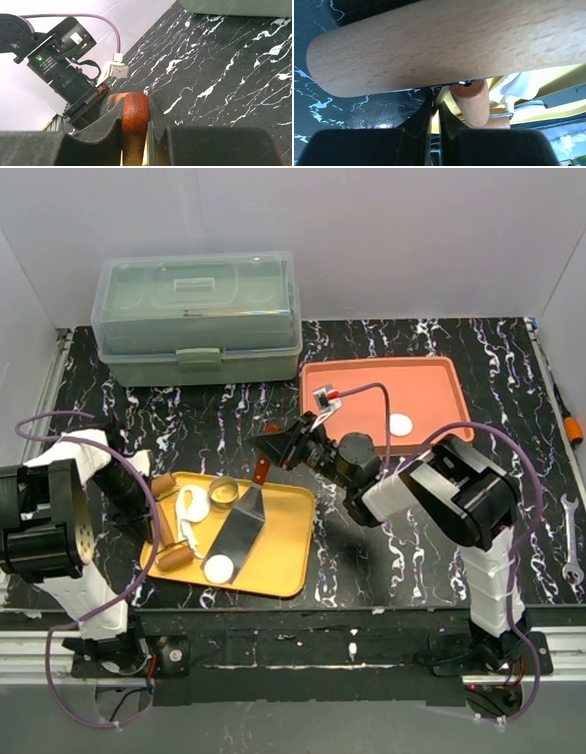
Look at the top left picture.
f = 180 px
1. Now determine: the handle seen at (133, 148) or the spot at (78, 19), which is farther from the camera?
spot at (78, 19)
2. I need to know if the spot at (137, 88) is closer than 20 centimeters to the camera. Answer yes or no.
no
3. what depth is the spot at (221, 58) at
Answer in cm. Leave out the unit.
29.9
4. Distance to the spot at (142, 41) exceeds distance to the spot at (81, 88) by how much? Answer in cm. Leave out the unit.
24.4
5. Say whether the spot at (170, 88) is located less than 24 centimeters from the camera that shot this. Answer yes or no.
no
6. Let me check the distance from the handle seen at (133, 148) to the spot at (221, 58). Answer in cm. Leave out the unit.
25.4
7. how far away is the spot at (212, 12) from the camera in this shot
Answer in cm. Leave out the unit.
38.1
